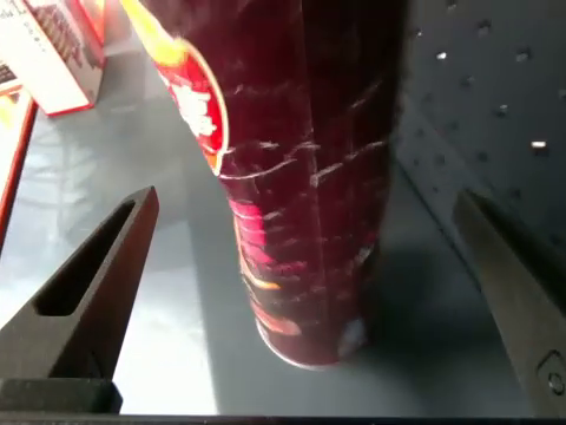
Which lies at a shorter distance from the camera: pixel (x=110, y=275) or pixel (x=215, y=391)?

Pixel (x=110, y=275)

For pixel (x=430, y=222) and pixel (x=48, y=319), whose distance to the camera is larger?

Pixel (x=430, y=222)

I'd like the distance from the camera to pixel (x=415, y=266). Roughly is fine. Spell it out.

Twenty-three centimetres

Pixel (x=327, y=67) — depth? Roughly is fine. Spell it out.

Seven centimetres

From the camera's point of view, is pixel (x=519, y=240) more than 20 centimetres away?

No

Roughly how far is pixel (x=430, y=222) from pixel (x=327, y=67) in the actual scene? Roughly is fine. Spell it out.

Nineteen centimetres

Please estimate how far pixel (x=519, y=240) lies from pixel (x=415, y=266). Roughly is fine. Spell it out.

Fourteen centimetres

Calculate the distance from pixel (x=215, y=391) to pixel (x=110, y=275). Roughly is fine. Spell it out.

Fourteen centimetres

